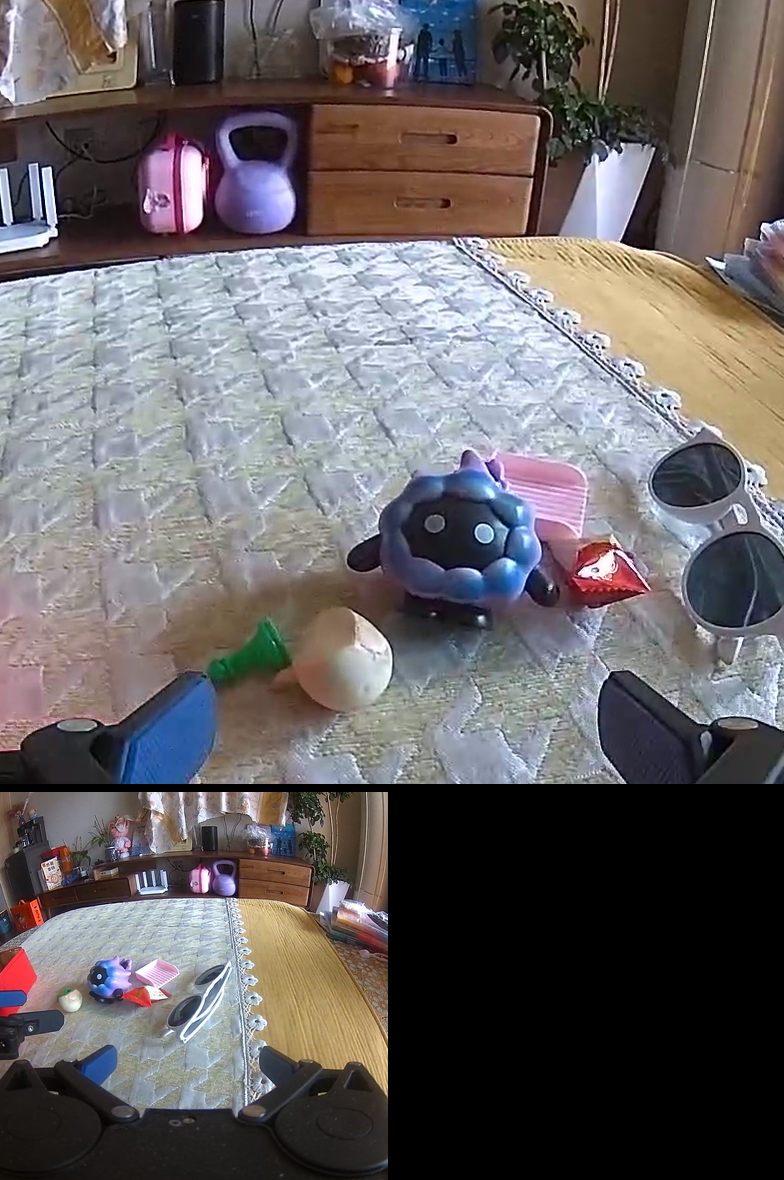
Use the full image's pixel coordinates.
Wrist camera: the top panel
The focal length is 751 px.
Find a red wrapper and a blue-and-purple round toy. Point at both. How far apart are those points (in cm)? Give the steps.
Red wrapper: pixel (602, 572), depth ≈ 23.7 cm
Blue-and-purple round toy: pixel (462, 542), depth ≈ 21.8 cm
Gap in the image plane ≈ 4.8 cm
Depth gap = 23.7 - 21.8 = 1.9 cm
Straight-line distance = √(gap in the image plane² + depth gap²) = √(4.8² + 1.9²) = 5.2 cm
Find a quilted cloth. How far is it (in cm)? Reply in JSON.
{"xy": [178, 398], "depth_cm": 34.7}
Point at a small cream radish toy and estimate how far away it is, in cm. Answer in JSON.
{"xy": [353, 659], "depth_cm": 20.1}
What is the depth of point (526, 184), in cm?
153.7
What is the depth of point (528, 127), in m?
1.46
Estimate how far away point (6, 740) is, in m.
0.19
